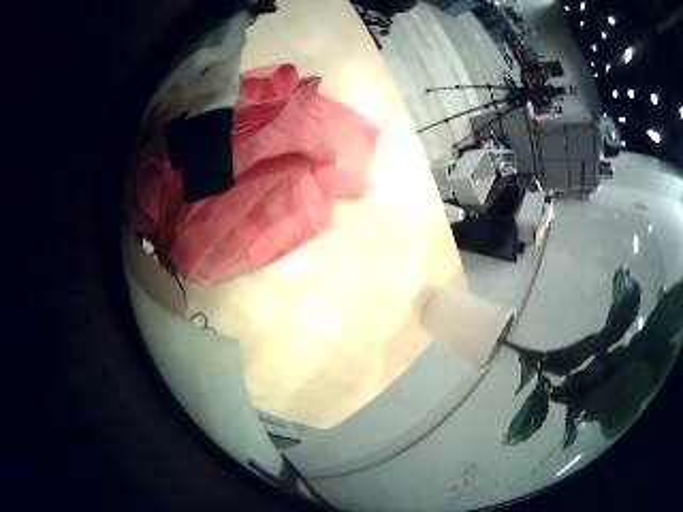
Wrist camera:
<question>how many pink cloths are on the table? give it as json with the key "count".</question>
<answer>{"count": 1}</answer>
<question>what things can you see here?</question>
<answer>there's a crumpled reddish-pink cloth with a black square patch by it, a plant with green leaves in a pale pot, a pale tabletop, some boxy grey and white equipment, and a black tripod-like stand.</answer>
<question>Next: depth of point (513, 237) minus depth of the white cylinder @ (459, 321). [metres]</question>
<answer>0.666 m.</answer>
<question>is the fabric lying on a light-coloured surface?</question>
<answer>yes, it's spread out on a pale yellowish surface.</answer>
